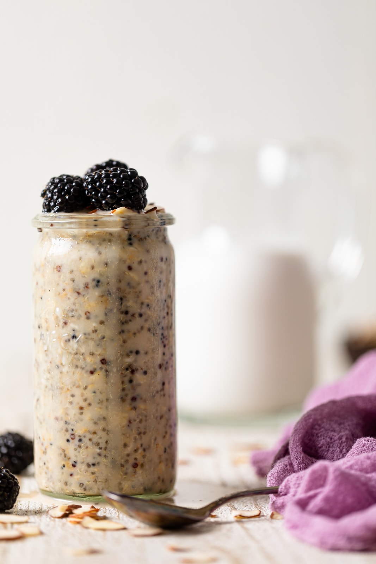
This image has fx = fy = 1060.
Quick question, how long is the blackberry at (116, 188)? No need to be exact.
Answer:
~1 inch.
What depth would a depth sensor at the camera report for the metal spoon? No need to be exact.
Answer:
~18 inches.
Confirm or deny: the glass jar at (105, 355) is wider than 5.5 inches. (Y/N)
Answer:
N.
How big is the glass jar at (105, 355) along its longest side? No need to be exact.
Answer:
~5 inches.
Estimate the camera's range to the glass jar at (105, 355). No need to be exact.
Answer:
~19 inches.
